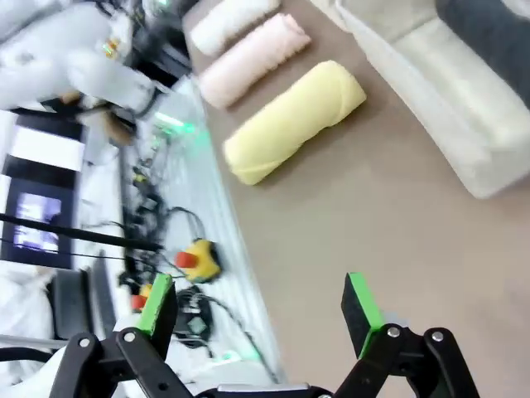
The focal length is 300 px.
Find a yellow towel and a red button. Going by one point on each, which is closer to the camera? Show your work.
Yellow towel: at (294, 120), depth ≈ 37.9 cm
Red button: at (195, 259), depth ≈ 65.0 cm
Compare the depths: 37.9 < 65.0
Closer to the camera: yellow towel
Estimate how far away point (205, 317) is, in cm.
66.6
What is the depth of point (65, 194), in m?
0.953
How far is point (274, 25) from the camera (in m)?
0.436
